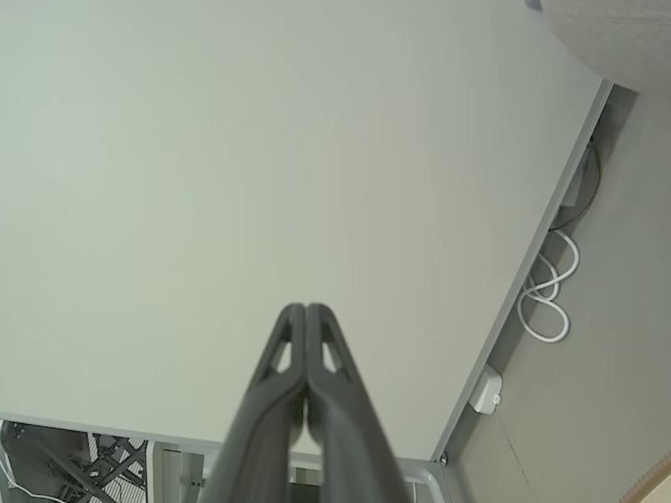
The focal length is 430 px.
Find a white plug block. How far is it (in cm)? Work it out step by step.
Position in the image: (487, 391)
Edge pixels: (479, 413), (496, 373)
Size in the image = sqrt((496 - 479)^2 + (413 - 373)^2) = 43 px
Physical size: about 9.5 cm
Depth = focal length * physical size / size in the image = 430 * 9.5 / 43 = 95.0 cm
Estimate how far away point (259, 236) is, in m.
0.734
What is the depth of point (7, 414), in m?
0.930
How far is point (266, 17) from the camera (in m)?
0.578
